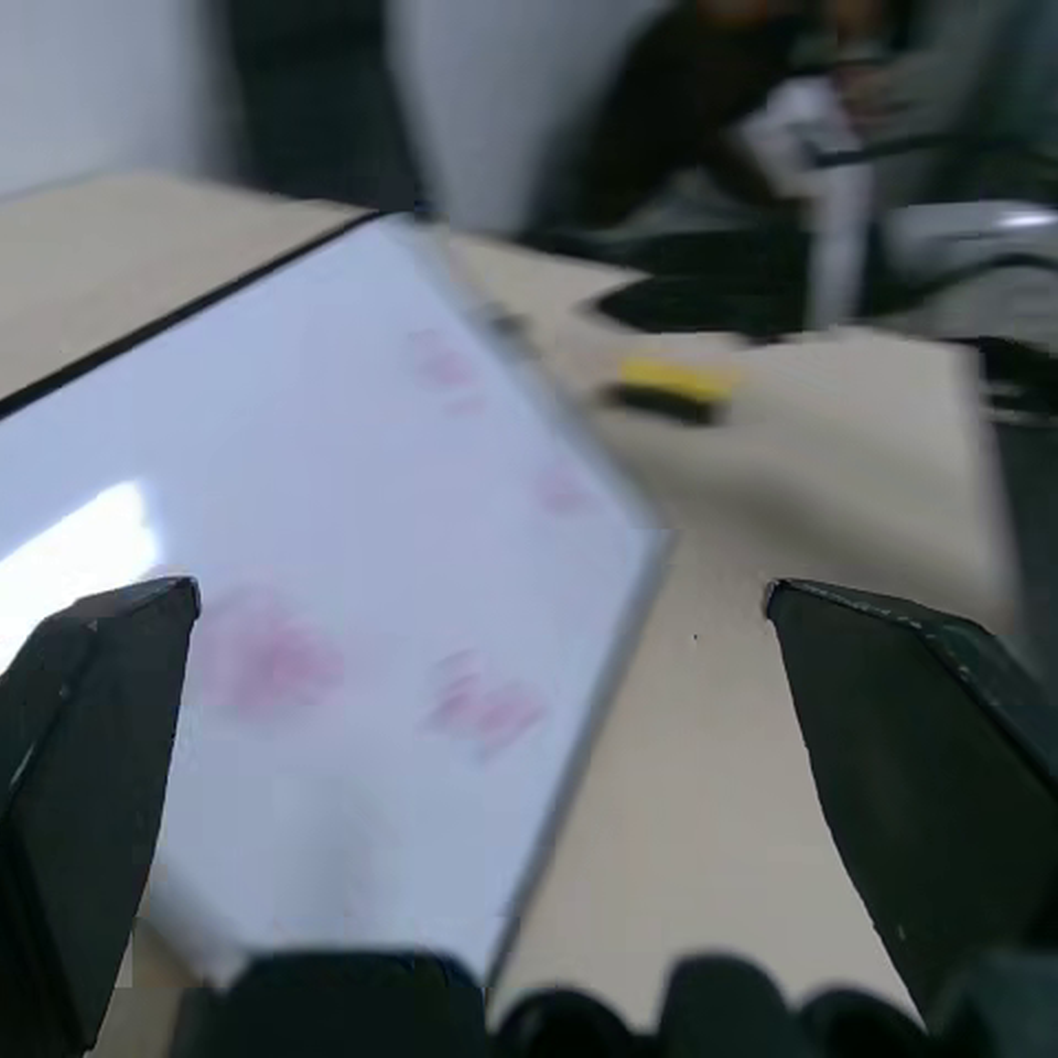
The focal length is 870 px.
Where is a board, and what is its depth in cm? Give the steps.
Position in the image: (263, 598)
Opposite edges: (69, 372), (530, 886)
Size in the image = sqrt((530 - 69)^2 + (886 - 372)^2) = 690 px
Physical size: about 16.8 cm
Distance from the camera = focal length * physical size / size in the image = 870 * 16.8 / 690 = 21.2 cm
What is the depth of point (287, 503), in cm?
22.4
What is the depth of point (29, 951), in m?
0.064
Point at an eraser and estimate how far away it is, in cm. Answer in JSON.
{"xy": [668, 380], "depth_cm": 49.9}
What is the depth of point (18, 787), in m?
0.061
